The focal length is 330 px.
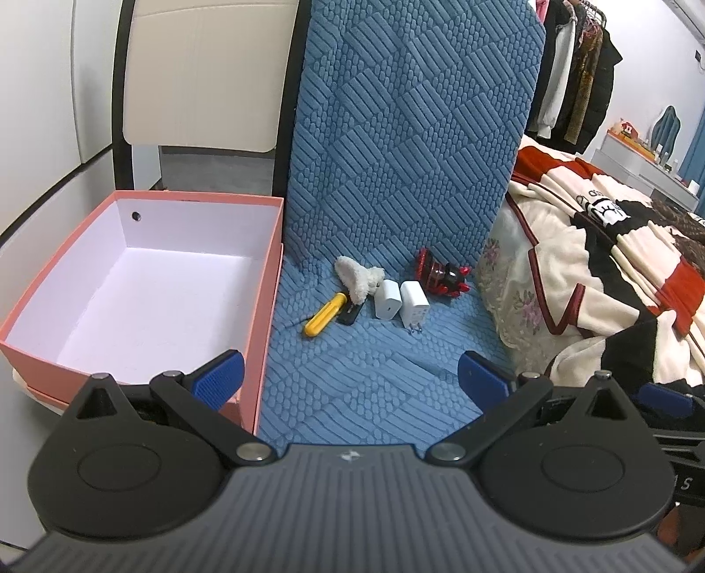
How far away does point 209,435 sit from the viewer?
0.06 m

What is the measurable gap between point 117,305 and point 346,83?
0.48 metres

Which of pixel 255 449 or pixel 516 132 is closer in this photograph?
pixel 255 449

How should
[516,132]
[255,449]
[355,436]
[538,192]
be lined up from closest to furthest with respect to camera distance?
[255,449] < [355,436] < [516,132] < [538,192]

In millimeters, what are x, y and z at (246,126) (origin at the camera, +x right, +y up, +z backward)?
(-160, 231, -454)

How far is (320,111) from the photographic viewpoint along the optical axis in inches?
17.00

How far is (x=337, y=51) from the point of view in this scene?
383 millimetres

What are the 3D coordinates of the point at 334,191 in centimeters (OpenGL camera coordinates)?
(-2.6, 13.1, -49.6)

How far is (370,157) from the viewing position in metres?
0.48

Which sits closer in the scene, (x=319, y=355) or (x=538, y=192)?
(x=319, y=355)

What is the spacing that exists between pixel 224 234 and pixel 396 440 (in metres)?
0.41

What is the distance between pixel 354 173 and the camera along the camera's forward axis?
487mm

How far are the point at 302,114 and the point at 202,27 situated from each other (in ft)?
0.75

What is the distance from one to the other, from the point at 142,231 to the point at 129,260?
0.06 metres

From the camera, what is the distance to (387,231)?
1.801 ft

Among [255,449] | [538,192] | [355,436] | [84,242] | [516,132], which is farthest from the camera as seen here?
[538,192]

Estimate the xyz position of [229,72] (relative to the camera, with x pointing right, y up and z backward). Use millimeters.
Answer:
(-184, 308, -405)

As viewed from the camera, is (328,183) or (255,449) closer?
(255,449)

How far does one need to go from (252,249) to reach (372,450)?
0.52 metres

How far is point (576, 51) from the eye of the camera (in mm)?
1122

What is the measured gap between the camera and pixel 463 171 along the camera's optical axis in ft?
1.62

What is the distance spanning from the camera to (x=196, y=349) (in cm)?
39.7

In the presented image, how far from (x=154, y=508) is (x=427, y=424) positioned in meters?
0.39
